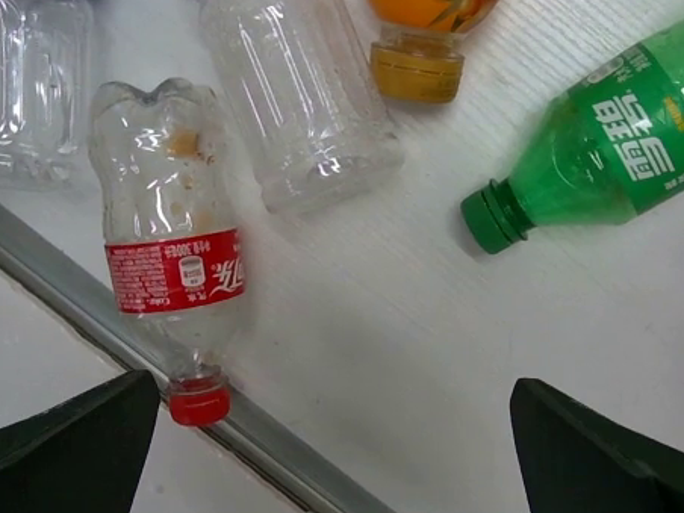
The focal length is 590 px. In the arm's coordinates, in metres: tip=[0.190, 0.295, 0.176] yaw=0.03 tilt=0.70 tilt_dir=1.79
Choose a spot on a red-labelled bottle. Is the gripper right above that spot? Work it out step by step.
Red-labelled bottle: pixel (168, 242)
Where the gripper would land: (397, 296)
Offset right in the image ≈ -0.096 m
Offset up in the image ≈ 0.030 m
Image right, in the arm's axes = (cos(yaw), sin(yaw)) = (cos(0.03), sin(0.03)) = (1.000, 0.030)
Image up, in the arm's axes = (-sin(yaw), cos(yaw)) = (-0.030, 1.000)
Move = offset right × image right + offset up × image up = -0.096 × (1.000, 0.030) + 0.030 × (-0.030, 1.000) = (-0.097, 0.027) m
New position = tip + move = (0.190, 0.295) + (-0.097, 0.027) = (0.093, 0.322) m
Distance to move = √((-0.097)² + 0.027²) = 0.101 m
Lined up (within 0.02 m)? 0.101 ≥ 0.02, so no
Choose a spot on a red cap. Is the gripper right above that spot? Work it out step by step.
Red cap: pixel (197, 401)
Where the gripper would land: (397, 296)
Offset right in the image ≈ -0.097 m
Offset up in the image ≈ -0.051 m
Image right, in the arm's axes = (cos(yaw), sin(yaw)) = (cos(0.03), sin(0.03)) = (1.000, 0.030)
Image up, in the arm's axes = (-sin(yaw), cos(yaw)) = (-0.030, 1.000)
Move = offset right × image right + offset up × image up = -0.097 × (1.000, 0.030) + (-0.051) × (-0.030, 1.000) = (-0.095, -0.054) m
New position = tip + move = (0.190, 0.295) + (-0.095, -0.054) = (0.095, 0.241) m
Distance to move = √((-0.095)² + (-0.054)²) = 0.109 m
Lined up (within 0.02 m)? 0.109 ≥ 0.02, so no
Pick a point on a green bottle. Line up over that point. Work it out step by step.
Green bottle: pixel (660, 114)
Where the gripper would land: (397, 296)
Offset right in the image ≈ 0.101 m
Offset up in the image ≈ 0.080 m
Image right, in the arm's axes = (cos(yaw), sin(yaw)) = (cos(0.03), sin(0.03)) = (1.000, 0.030)
Image up, in the arm's axes = (-sin(yaw), cos(yaw)) = (-0.030, 1.000)
Move = offset right × image right + offset up × image up = 0.101 × (1.000, 0.030) + 0.080 × (-0.030, 1.000) = (0.099, 0.083) m
New position = tip + move = (0.190, 0.295) + (0.099, 0.083) = (0.289, 0.378) m
Distance to move = √(0.099² + 0.083²) = 0.129 m
Lined up before moving (within 0.02 m)? 0.129 ≥ 0.02, so no
